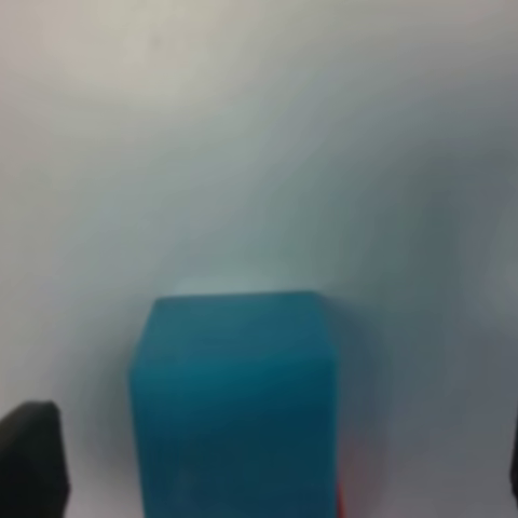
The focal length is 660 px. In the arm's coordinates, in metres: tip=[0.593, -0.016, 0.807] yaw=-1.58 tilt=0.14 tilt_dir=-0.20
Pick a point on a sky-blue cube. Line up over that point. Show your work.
Sky-blue cube: pixel (232, 410)
Going straight down, the gripper lands at: (274, 422)
Gap right in the image ≈ -0.008 m
Gap up in the image ≈ 0.002 m
Image right, in the arm's axes = (cos(yaw), sin(yaw)) = (cos(-1.58), sin(-1.58)) = (-0.009, -1.000)
Image up, in the arm's axes = (-sin(yaw), cos(yaw)) = (1.000, -0.009)
Move = gap right × image right + gap up × image up = -0.008 × (-0.009, -1.000) + 0.002 × (1.000, -0.009) = (0.002, 0.008) m
New position = tip + move = (0.593, -0.016) + (0.002, 0.008) = (0.595, -0.008) m
Length of the move = √(0.002² + 0.008²) = 0.008 m
Lined up before the move (within 0.02 m)? 0.008 < 0.02, so yes
